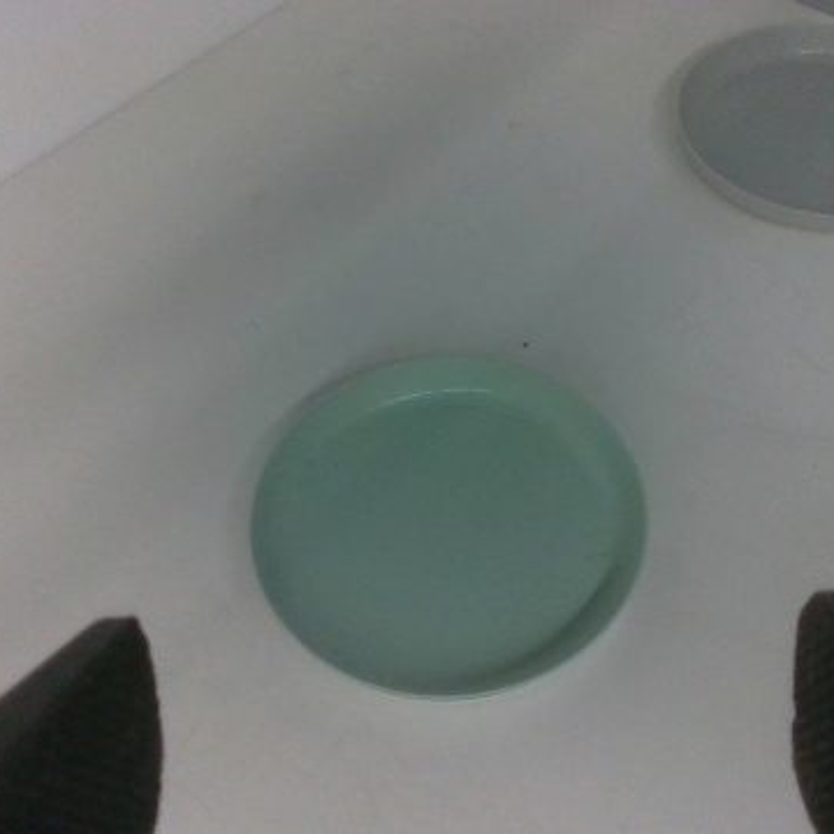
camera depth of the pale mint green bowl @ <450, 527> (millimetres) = 515
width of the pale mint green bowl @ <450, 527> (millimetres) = 189
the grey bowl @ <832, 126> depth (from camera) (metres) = 0.68
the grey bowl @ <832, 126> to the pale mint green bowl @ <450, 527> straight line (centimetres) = 38
